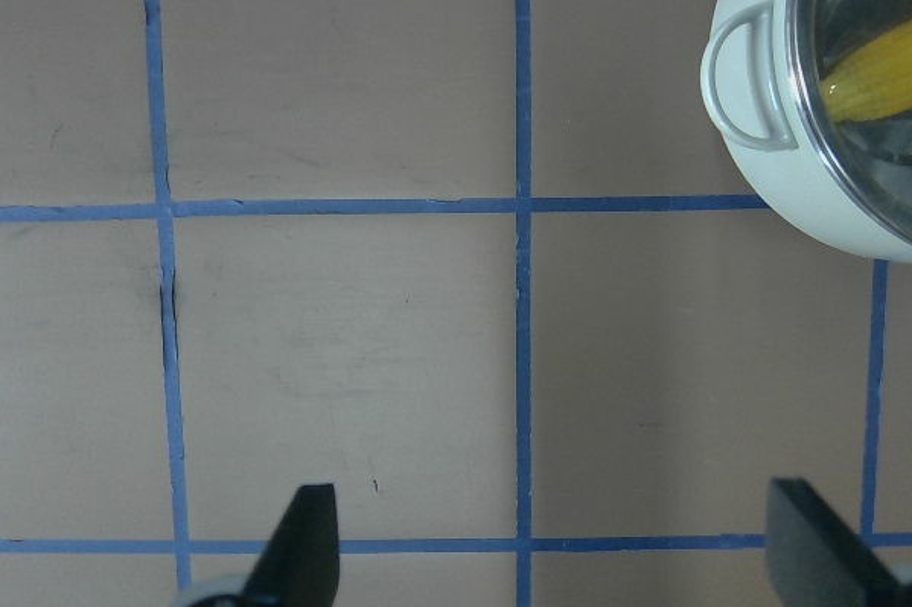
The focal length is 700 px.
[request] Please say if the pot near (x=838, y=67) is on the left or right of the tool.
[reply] Relative to my fingers, the pot near (x=838, y=67) is on my right.
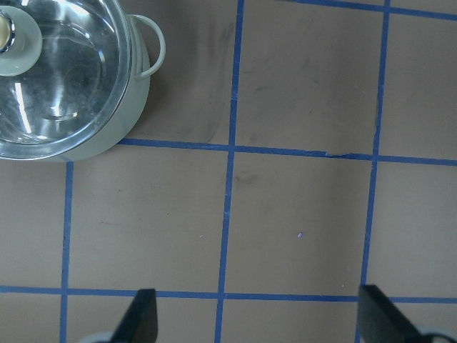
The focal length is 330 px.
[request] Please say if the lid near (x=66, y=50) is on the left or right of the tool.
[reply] Relative to my fingers, the lid near (x=66, y=50) is on my left.
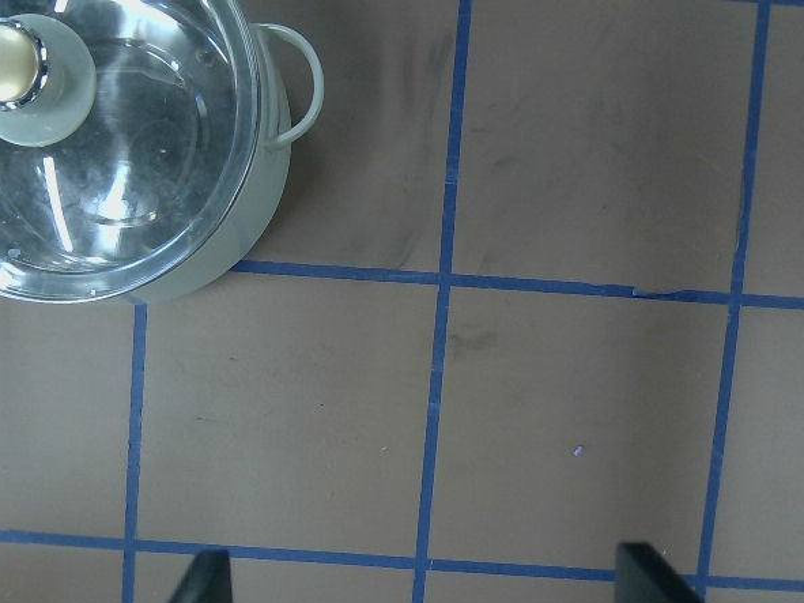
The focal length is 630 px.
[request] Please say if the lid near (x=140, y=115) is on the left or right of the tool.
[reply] Relative to my fingers, the lid near (x=140, y=115) is on my left.
